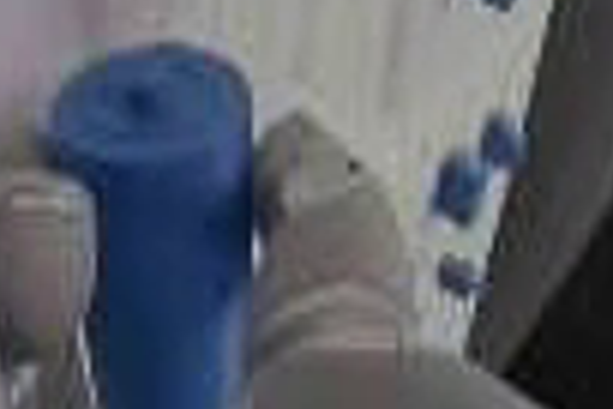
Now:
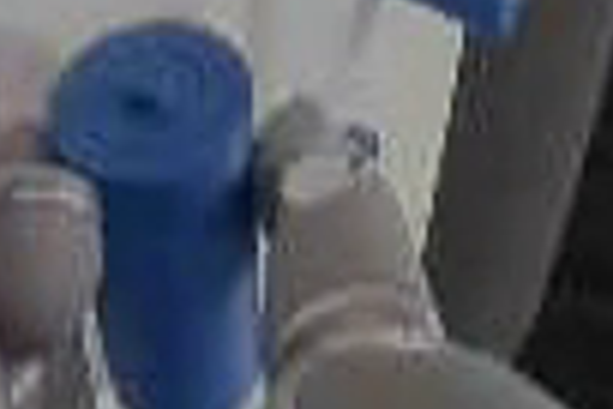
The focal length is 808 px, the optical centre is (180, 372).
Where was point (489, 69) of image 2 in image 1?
out of view
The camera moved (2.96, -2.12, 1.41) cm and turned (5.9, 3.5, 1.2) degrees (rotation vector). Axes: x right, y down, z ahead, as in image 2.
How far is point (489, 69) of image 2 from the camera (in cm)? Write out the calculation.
Match in image 1: out of view, so can't triangulate
Estimated depth: about 36.7 cm
